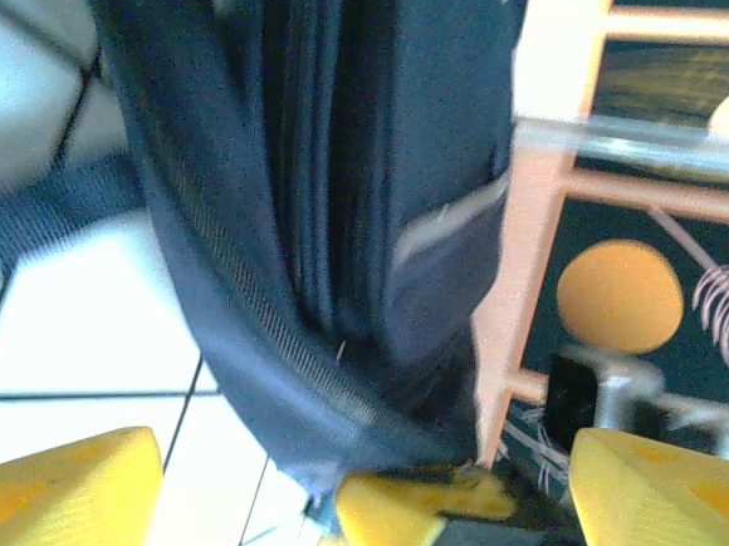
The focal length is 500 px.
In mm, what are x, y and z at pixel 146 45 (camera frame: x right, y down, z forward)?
(-54, -56, 121)

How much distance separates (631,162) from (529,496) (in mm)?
775

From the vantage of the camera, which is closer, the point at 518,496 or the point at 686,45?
the point at 518,496

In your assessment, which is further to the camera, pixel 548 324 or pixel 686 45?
pixel 548 324

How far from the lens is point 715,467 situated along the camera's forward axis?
77 mm

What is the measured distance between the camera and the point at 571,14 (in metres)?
0.607

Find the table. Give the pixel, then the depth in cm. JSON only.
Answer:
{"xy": [68, 331], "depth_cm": 16.0}

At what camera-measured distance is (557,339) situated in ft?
2.612

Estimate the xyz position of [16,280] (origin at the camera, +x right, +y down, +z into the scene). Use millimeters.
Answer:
(-100, 2, 140)

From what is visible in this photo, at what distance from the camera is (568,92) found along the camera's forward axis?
0.761m

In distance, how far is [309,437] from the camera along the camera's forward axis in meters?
0.175

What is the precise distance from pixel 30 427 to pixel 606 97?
2.687 feet

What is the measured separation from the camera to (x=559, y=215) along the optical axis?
0.835m

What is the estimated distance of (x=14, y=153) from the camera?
0.131 metres

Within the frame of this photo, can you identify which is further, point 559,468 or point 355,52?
point 559,468

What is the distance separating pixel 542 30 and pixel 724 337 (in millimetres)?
514

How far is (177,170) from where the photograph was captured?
12.5cm

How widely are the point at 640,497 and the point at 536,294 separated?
78.1cm
